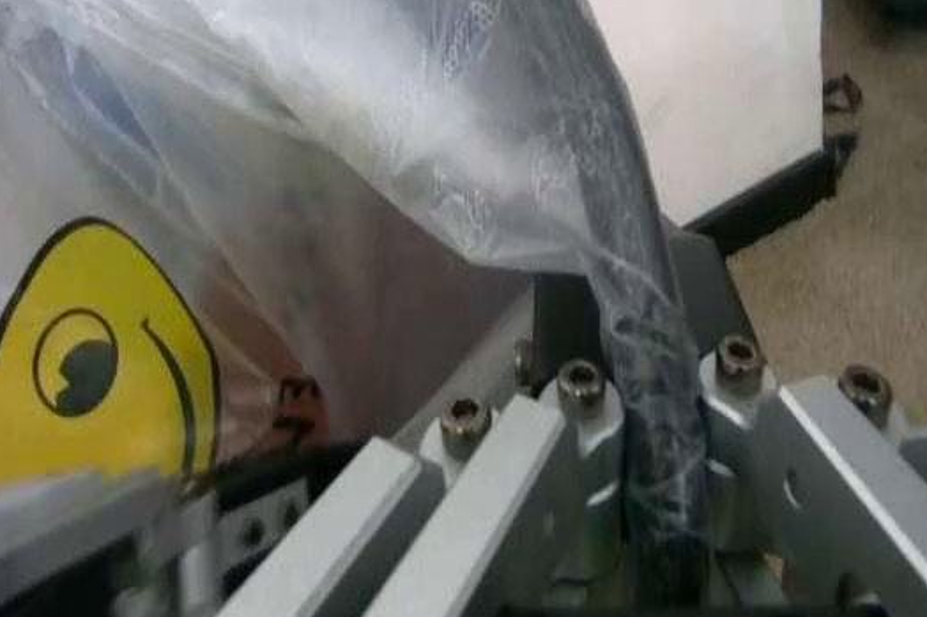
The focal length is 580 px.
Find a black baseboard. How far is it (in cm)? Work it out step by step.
Location: (796, 188)
Endpoints: (756, 185), (779, 226)
Span in pixels = √((779 − 756)² + (226 − 185)²) = 47 px
Actual span ≈ 4.7 cm
Depth = focal length × actual span / span in pixels = 580 × 4.7 / 47 = 58.0 cm
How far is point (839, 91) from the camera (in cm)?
70.7
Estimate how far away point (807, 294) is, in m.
0.551
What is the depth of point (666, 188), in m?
0.556
